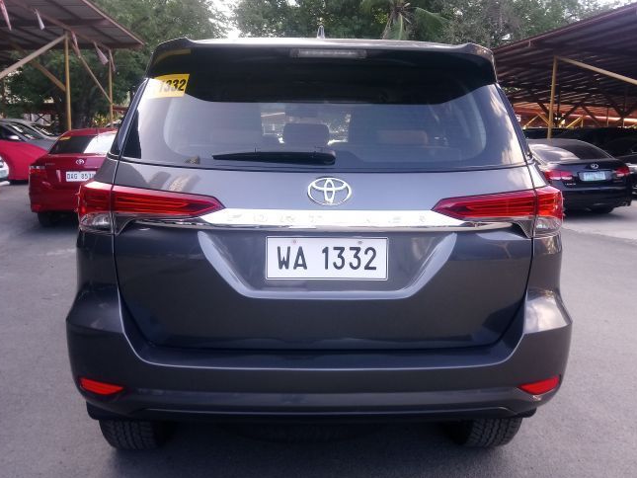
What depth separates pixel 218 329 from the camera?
2187 millimetres

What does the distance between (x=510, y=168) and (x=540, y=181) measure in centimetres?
14

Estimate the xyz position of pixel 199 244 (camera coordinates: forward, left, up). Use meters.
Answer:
(2.18, 0.39, -0.02)

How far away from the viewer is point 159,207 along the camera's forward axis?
220 centimetres

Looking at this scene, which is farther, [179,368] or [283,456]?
[283,456]

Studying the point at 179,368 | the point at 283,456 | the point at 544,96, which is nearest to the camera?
the point at 179,368

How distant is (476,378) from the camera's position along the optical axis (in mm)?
2224

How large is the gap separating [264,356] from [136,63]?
23785 millimetres

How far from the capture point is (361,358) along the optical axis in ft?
7.23

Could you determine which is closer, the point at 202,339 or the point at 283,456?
the point at 202,339

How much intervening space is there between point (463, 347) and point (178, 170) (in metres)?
1.14

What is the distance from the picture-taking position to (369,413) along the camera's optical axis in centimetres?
220

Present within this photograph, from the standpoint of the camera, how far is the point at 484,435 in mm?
2879

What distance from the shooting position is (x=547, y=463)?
2.90m

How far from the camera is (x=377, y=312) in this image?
2194 mm

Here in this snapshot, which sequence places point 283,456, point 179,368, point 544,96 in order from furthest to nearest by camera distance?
point 544,96 → point 283,456 → point 179,368

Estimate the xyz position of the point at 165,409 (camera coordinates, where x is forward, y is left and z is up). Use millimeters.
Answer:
(2214, 509, -565)

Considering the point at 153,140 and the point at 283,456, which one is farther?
the point at 283,456

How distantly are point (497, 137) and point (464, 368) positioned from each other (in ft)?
2.73

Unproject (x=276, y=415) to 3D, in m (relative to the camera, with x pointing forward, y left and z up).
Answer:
(2.20, 0.14, -0.58)

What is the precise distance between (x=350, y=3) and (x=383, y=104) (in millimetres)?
27324

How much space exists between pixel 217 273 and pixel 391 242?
0.58 metres

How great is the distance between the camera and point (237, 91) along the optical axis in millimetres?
2432
